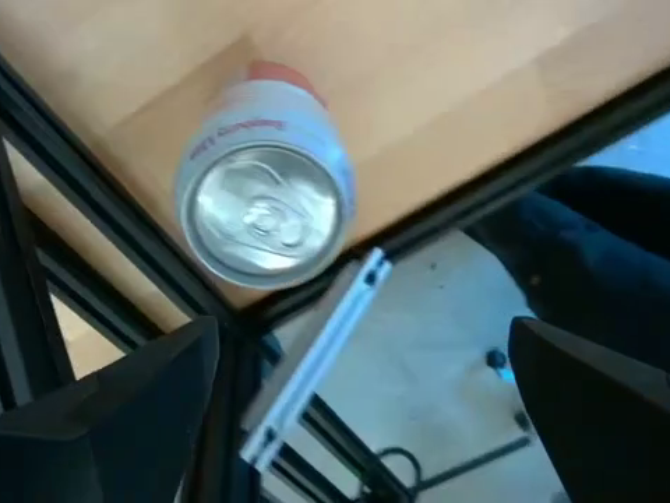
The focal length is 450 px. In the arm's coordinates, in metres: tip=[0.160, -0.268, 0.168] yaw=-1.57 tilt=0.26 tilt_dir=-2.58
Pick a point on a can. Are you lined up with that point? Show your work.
Can: pixel (265, 175)
Where the gripper would land: (321, 214)
Gap right in the image ≈ -0.019 m
Gap up in the image ≈ 0.016 m
Image right, in the arm's axes = (cos(yaw), sin(yaw)) = (cos(-1.57), sin(-1.57)) = (0.001, -1.000)
Image up, in the arm's axes = (-sin(yaw), cos(yaw)) = (1.000, 0.001)
Move = gap right × image right + gap up × image up = -0.019 × (0.001, -1.000) + 0.016 × (1.000, 0.001) = (0.016, 0.019) m
New position = tip + move = (0.160, -0.268) + (0.016, 0.019) = (0.176, -0.249) m
Distance to move = √(0.016² + 0.019²) = 0.025 m
Lined up (within 0.02 m)? 0.025 ≥ 0.02, so no
